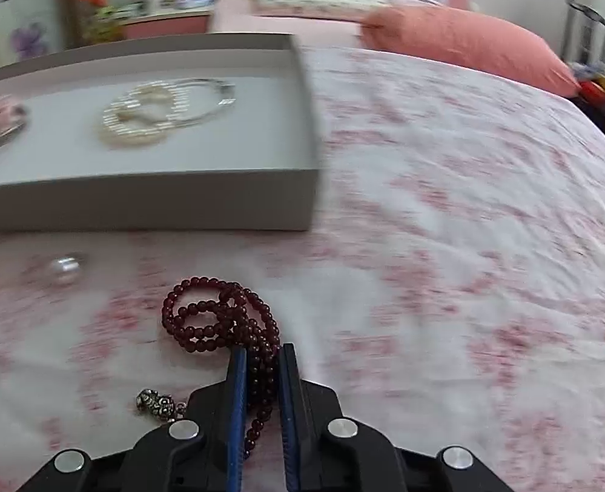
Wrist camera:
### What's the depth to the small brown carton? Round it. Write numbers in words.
no small brown carton in view

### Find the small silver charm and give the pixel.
<158, 403>

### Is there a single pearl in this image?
yes

